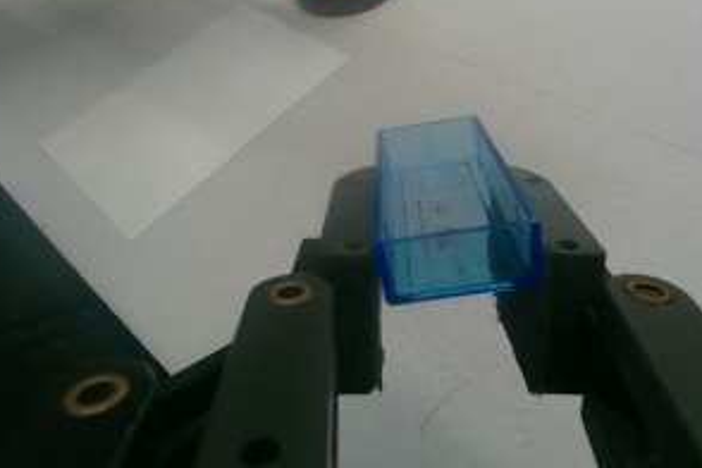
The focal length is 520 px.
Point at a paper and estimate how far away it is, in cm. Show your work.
Position in the image: (158, 137)
Edges: (87, 191), (282, 27)
Apparent size = √((282 - 87)² + (191 - 27)²) = 255 px
Actual size ≈ 14.4 cm
Depth = focal length × actual size / apparent size = 520 × 14.4 / 255 = 29.4 cm
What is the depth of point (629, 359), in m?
0.06
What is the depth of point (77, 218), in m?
0.25
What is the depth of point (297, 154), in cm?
25.4
